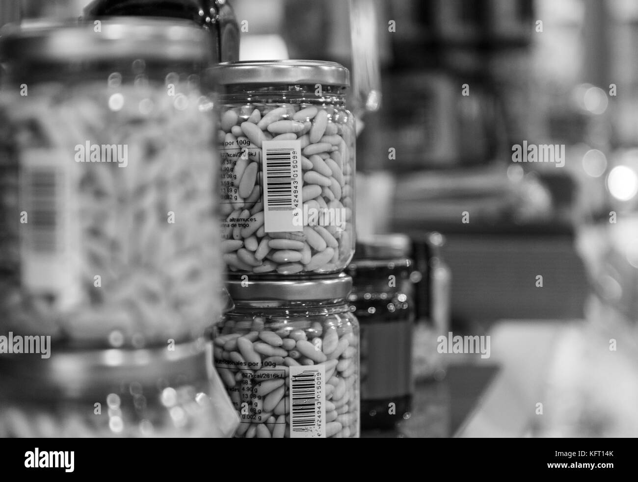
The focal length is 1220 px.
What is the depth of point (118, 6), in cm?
56.2
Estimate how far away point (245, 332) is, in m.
0.562
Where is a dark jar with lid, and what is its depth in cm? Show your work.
Position in the image: (383, 326)
Endpoints: (382, 237), (387, 428)
Size in the image = √((387 - 382)² + (428 - 237)²) = 191 px
Actual size ≈ 10.7 cm
Distance = focal length × actual size / size in the image = 1220 × 10.7 / 191 = 68.3 cm
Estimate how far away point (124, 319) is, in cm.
45.5
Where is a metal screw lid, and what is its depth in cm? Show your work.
Position in the image: (282, 72)
Endpoints: (215, 71), (349, 72)
Size in the image = √((349 - 215)² + (72 - 71)²) = 134 px
Actual size ≈ 6.1 cm
Distance = focal length × actual size / size in the image = 1220 × 6.1 / 134 = 55.5 cm
